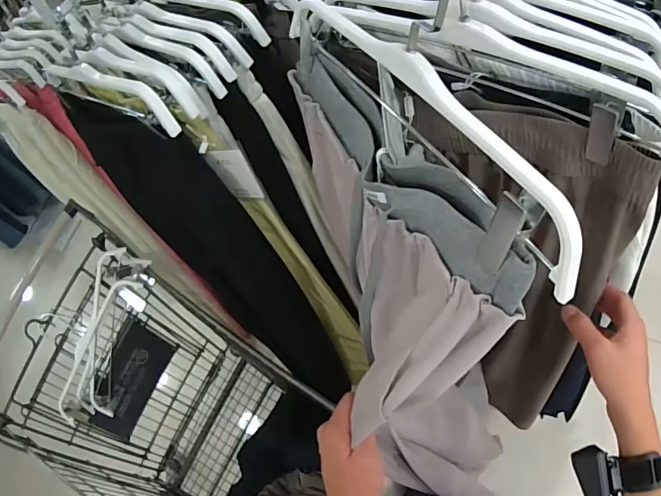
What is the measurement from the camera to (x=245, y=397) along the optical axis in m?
1.151

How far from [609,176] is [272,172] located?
0.394 m

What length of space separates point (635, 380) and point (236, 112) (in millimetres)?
494

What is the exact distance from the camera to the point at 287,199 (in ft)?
2.129

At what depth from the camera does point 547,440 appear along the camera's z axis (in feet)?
3.363

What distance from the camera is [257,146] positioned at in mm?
579

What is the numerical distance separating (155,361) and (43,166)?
49.5cm

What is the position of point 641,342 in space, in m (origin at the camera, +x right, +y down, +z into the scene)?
(0.298, 0.085, 0.404)

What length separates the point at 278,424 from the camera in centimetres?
100.9

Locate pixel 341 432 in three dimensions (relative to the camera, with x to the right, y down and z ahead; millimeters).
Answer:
(7, 175, 455)

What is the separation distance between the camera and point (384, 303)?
49.7 centimetres

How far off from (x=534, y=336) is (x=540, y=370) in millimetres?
90

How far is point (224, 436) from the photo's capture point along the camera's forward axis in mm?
1121

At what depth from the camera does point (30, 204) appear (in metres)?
1.951

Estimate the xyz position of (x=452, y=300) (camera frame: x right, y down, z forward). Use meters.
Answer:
(0.087, 0.037, 0.346)

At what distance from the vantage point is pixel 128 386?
101.1 centimetres
